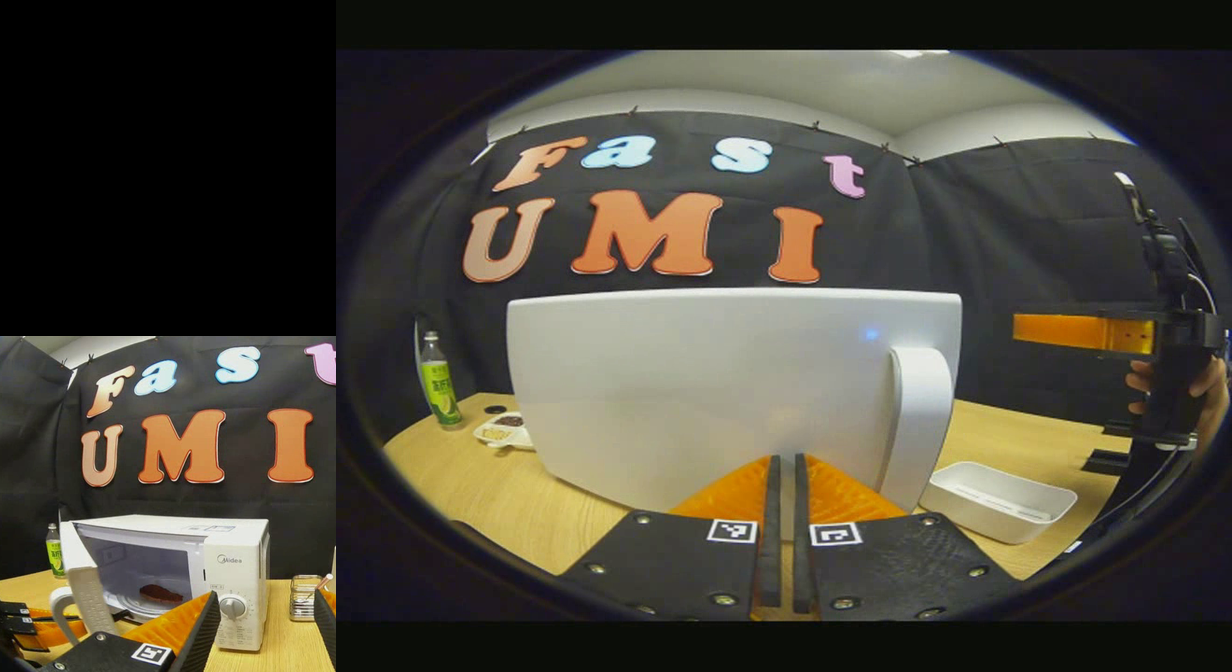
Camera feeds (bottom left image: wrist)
how far away is the small rack near (304, 597) from the camera in this shot
Answer in cm. Number only.
37.8

how far away is point (90, 475) from the camera in this shot
Answer in cm. Number only.
105.0

how far away is point (223, 411) from the camera in this shot
Answer in cm. Number only.
73.4

how far away is point (299, 507) from the camera in this shot
Answer in cm. Number only.
63.3

how far away is point (279, 378) from the camera in this shot
Answer in cm. Number only.
64.0

